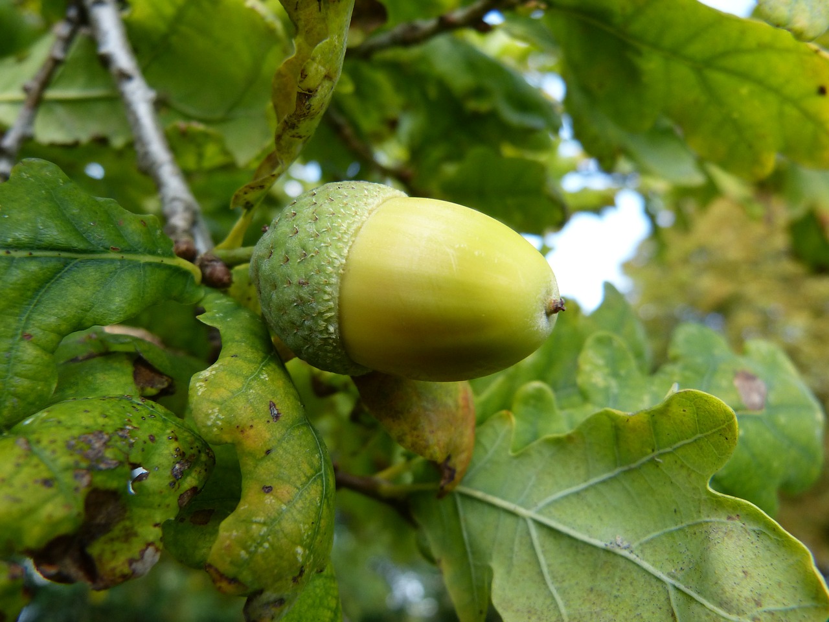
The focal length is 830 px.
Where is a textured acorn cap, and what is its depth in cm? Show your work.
Pixel: (313, 268)
Opposite edges: (296, 354), (330, 183)
Size in pixels = √((330 − 296)² + (354 − 183)²) = 174 px
Physical size ≈ 1.6 cm
Depth = focal length × physical size / size in pixels = 830 × 1.6 / 174 = 7.6 cm
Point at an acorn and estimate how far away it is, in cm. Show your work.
Pixel: (402, 286)
Opposite edges: (253, 261), (561, 308)
Size in pixels = √((561 − 253)² + (308 − 261)²) = 312 px
Physical size ≈ 2.9 cm
Depth = focal length × physical size / size in pixels = 830 × 2.9 / 312 = 7.7 cm
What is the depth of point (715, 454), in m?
0.08
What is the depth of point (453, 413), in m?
0.09
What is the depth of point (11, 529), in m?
0.06
